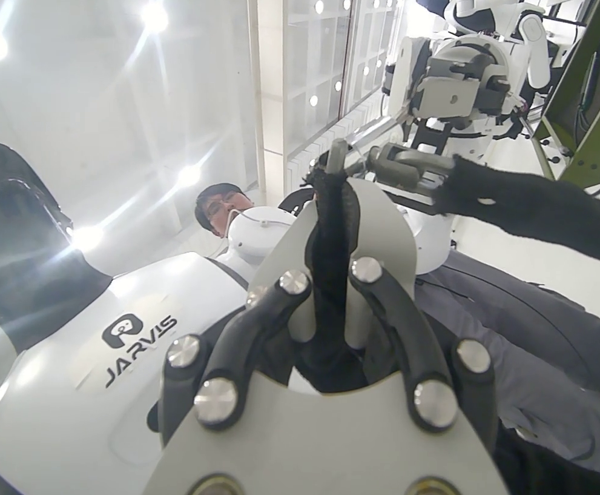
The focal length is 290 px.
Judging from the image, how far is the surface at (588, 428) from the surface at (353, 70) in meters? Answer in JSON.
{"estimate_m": 7.22}

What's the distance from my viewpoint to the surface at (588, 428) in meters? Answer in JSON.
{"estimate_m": 0.57}

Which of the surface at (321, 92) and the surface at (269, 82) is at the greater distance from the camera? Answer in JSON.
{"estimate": "surface at (321, 92)"}

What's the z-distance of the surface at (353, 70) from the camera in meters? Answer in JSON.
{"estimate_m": 6.18}

